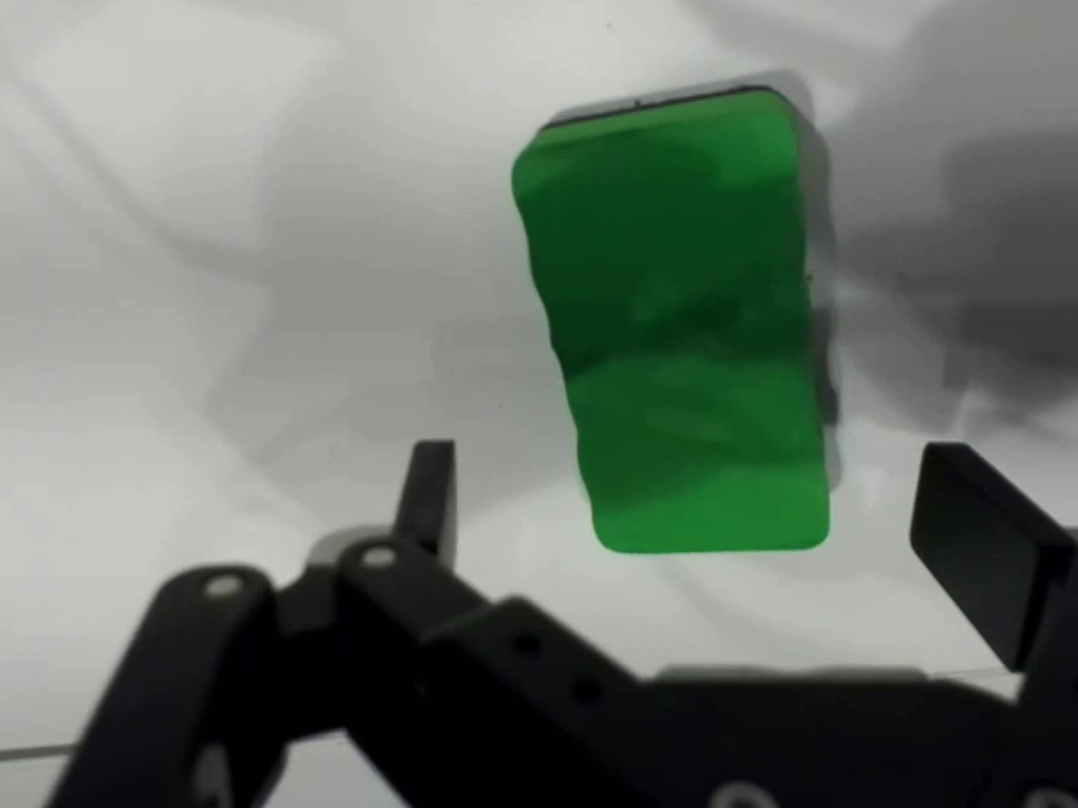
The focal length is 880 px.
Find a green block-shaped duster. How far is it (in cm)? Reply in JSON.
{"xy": [679, 327], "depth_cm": 18.0}
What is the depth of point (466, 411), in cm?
22.3
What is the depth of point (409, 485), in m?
0.139
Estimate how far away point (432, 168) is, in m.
0.194
